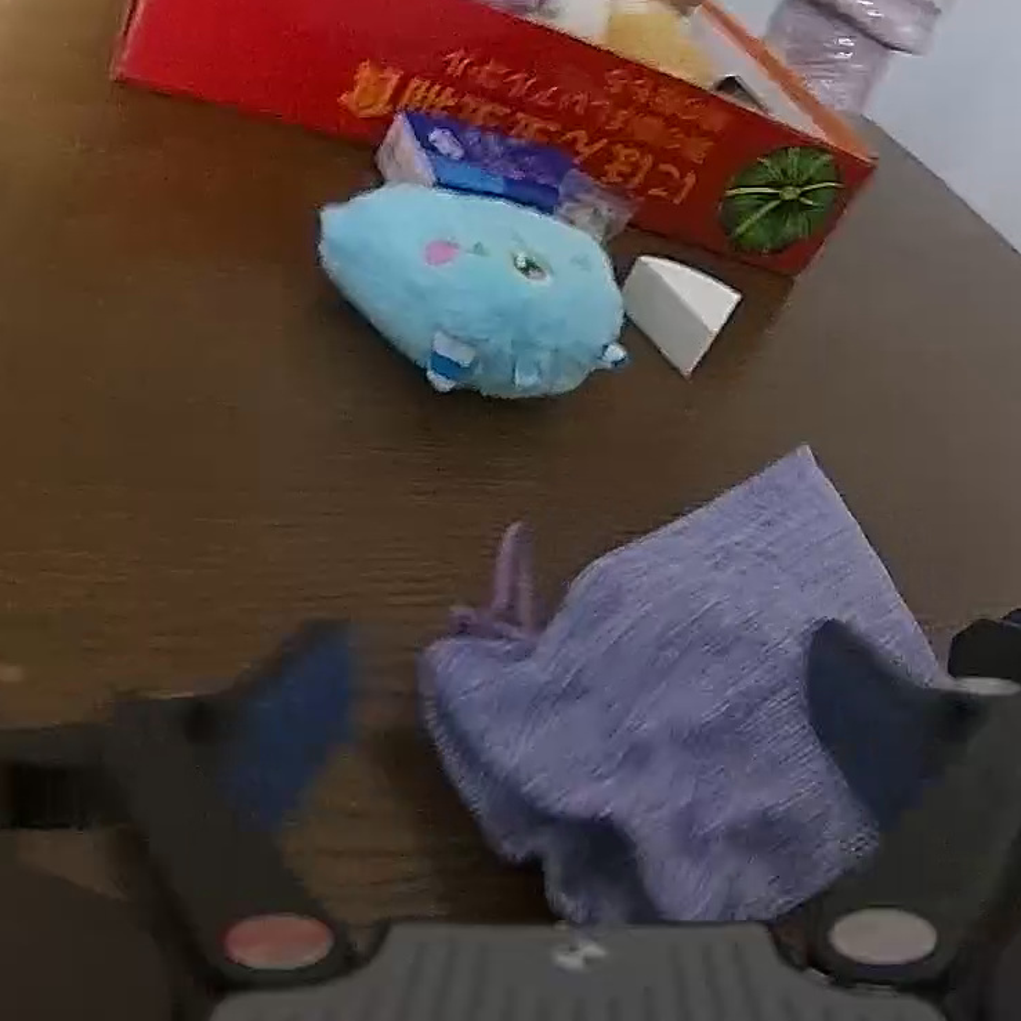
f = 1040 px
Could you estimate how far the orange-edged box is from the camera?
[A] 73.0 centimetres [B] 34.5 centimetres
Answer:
B
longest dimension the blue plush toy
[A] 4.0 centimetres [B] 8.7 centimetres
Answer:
B
